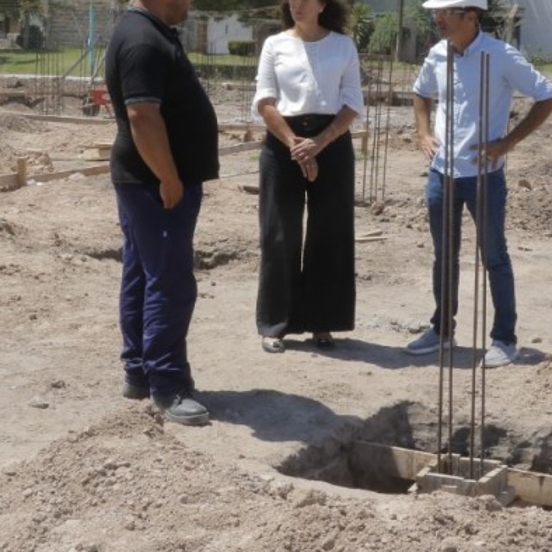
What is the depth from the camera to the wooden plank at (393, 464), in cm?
548.0
